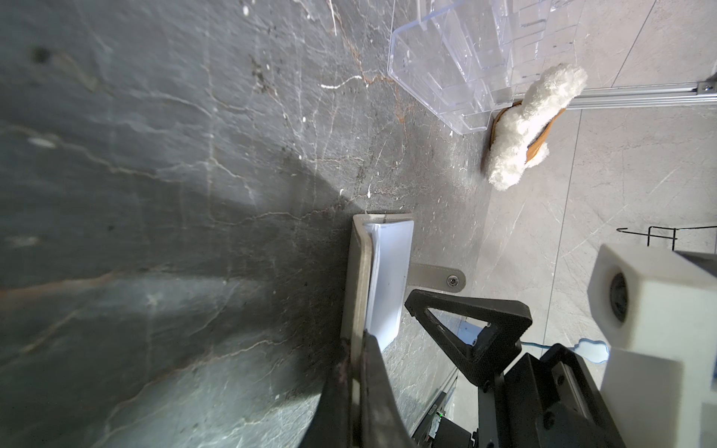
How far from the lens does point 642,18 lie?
0.483 m

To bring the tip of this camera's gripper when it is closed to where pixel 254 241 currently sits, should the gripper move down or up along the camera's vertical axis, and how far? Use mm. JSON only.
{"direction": "up", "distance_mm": 41}

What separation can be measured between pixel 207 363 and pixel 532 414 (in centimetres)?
15.9

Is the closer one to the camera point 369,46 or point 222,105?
point 222,105

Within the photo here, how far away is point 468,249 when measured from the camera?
1.722 feet

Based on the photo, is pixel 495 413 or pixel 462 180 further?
pixel 462 180

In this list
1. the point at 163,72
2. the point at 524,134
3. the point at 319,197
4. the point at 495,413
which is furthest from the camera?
the point at 524,134

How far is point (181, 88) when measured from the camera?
0.223 ft

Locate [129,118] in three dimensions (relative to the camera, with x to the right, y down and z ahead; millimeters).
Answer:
(-55, -21, 60)

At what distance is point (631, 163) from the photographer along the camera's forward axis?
626mm

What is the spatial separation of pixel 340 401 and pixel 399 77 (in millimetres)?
165

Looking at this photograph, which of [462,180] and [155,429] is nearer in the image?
[155,429]

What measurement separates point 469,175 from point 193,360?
42.8cm

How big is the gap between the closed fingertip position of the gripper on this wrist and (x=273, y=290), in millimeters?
42

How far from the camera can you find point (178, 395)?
0.079 m

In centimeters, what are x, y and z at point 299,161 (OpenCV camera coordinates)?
(-2.5, -2.1, 10.6)

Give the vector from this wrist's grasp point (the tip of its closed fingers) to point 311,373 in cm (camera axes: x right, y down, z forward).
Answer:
(-2.5, 3.0, 3.9)

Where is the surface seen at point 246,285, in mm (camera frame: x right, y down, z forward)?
(-41, 25, 93)

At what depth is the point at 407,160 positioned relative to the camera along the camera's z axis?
0.198 meters

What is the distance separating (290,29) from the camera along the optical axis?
0.093 m

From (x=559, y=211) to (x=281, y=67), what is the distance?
0.818 meters

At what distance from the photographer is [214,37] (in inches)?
2.86

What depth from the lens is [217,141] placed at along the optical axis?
78 millimetres

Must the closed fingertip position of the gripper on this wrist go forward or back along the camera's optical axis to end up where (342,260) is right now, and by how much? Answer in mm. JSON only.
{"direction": "forward", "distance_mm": 48}

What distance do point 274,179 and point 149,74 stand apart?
44 millimetres

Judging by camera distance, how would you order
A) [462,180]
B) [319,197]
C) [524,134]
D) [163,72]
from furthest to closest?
[524,134], [462,180], [319,197], [163,72]

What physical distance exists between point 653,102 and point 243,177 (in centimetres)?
97.0
